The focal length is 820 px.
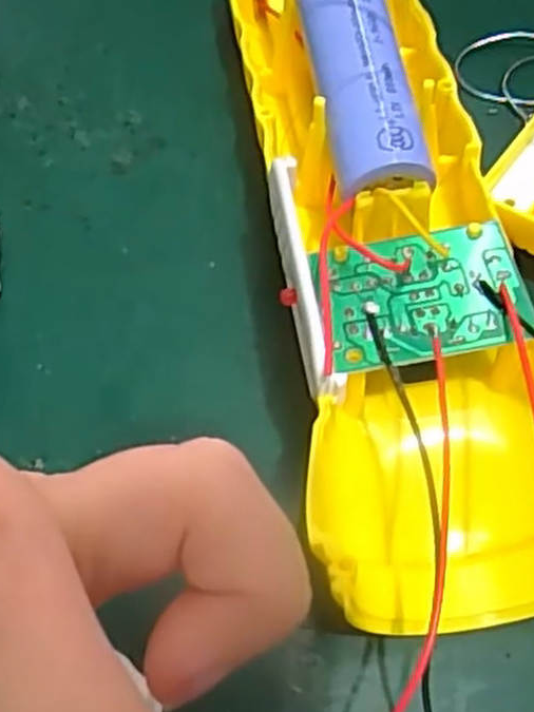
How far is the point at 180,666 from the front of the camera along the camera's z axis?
0.298ft

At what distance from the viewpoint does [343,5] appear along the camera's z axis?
0.165 meters

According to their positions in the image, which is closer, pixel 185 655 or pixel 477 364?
pixel 185 655

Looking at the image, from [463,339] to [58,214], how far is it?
99mm

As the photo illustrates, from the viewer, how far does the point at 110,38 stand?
0.217m

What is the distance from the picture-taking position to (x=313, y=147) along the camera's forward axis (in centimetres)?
16.4

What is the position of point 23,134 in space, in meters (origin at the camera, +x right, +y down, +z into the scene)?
(-0.058, -0.052, 0.199)

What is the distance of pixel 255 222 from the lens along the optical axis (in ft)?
0.601

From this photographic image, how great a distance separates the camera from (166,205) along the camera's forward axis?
0.187m

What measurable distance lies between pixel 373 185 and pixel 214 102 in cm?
6.9

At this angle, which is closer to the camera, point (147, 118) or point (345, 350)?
point (345, 350)

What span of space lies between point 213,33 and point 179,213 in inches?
2.26

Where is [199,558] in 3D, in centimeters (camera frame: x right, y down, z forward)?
(-0.8, 2.3, 9.1)

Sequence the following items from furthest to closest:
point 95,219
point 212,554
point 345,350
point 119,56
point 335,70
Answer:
point 119,56, point 95,219, point 335,70, point 345,350, point 212,554

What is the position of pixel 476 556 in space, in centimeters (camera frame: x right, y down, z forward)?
(3.7, 3.5, 14.2)

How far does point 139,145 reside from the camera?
0.196 meters

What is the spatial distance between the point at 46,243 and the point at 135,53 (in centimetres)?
6.0

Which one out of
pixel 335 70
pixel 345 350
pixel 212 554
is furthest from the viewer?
pixel 335 70

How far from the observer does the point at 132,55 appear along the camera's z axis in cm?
21.3

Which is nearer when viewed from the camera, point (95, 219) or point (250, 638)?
point (250, 638)

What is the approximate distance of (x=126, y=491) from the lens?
9.4 centimetres

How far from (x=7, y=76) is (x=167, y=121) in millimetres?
43

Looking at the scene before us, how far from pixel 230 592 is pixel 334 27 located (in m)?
0.119
